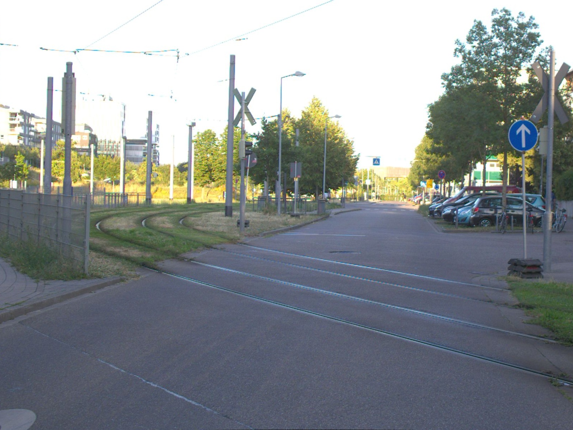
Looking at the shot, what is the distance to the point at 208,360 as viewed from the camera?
10884 millimetres

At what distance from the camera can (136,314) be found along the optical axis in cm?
1459

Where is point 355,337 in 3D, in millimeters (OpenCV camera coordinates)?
(728, 1274, 12887)

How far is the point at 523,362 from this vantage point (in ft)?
36.1

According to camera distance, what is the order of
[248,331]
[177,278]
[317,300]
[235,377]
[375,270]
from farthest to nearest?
[375,270], [177,278], [317,300], [248,331], [235,377]

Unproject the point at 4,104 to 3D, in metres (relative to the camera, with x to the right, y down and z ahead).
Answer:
(-8.66, -3.38, 37.85)

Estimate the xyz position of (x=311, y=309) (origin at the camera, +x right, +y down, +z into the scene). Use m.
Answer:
(0.32, 1.21, 15.76)

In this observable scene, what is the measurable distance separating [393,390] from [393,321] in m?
5.13

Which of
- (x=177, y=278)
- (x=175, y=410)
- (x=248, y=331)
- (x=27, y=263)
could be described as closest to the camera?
(x=175, y=410)

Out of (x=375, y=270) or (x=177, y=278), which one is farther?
(x=375, y=270)

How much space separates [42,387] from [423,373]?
3197mm

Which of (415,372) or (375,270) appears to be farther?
(375,270)

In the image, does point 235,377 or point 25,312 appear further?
point 25,312

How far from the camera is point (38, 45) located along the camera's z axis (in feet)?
125

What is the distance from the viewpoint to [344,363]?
35.6 feet

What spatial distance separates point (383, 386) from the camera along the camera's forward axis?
9689 mm

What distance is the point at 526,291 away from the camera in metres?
18.7

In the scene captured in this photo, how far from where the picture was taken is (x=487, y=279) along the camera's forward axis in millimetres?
22076

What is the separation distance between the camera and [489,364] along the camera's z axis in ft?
36.1

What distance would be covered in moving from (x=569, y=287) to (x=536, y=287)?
0.53 meters

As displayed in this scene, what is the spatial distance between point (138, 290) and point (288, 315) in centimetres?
360

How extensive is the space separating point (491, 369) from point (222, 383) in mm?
2476

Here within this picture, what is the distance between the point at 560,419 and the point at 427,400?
105 cm
